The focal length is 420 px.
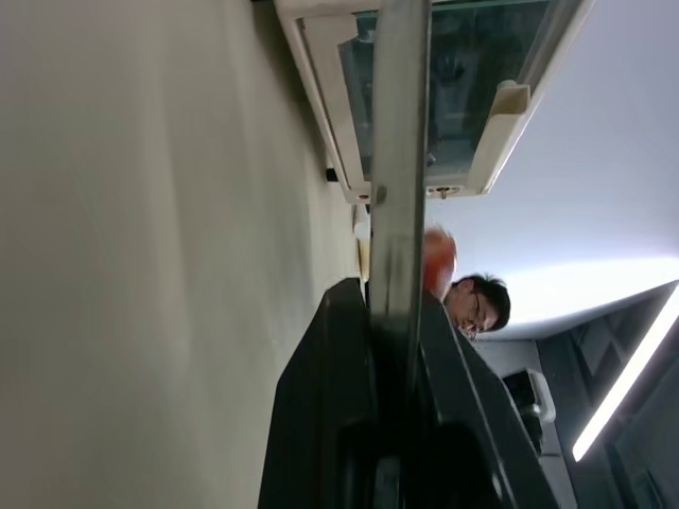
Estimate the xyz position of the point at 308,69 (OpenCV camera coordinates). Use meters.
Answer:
(-0.017, -0.105, 0.233)

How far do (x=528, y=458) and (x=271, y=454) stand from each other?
0.121 ft

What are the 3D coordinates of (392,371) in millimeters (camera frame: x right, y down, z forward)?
(8, 18, 64)

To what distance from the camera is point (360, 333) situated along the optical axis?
2.68 inches

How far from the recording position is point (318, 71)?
238 millimetres

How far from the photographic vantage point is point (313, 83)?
0.244 metres

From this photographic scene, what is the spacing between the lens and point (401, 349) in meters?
0.064

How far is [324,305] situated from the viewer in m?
0.076

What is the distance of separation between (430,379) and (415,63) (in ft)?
0.149

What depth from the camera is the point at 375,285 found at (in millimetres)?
68

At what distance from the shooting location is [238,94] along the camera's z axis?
0.178 metres

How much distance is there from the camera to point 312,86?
24.8 cm

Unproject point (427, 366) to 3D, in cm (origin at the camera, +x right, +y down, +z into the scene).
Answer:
(1.3, 1.6, 6.0)

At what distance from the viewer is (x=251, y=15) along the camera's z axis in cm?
20.2
